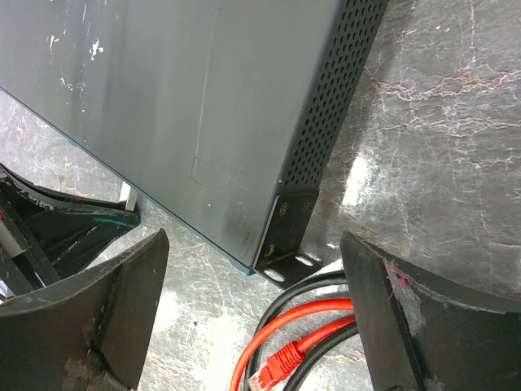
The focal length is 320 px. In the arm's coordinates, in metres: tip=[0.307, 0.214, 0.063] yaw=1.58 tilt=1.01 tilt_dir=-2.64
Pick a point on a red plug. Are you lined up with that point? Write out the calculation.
Red plug: at (282, 362)
Spot straight below the gripper: (269, 237)
Offset right in the image ≈ -0.009 m (measured parallel to the ground, though from here the point appears right of the landing spot)
Offset up in the image ≈ -0.078 m
Image right, in the arm's axes = (cos(yaw), sin(yaw)) = (cos(1.58), sin(1.58)) = (-0.009, 1.000)
Image up, in the arm's axes = (-sin(yaw), cos(yaw)) = (-1.000, -0.009)
Move = offset right * image right + offset up * image up = -0.009 * (-0.009, 1.000) + (-0.078) * (-1.000, -0.009) = (0.078, -0.008) m
New position = tip + move = (0.307, 0.214) + (0.078, -0.008) = (0.385, 0.206) m
Length of the move = sqrt(0.078^2 + (-0.008)^2) = 0.078 m
Lined up (within 0.02 m)? 0.078 >= 0.02, so no
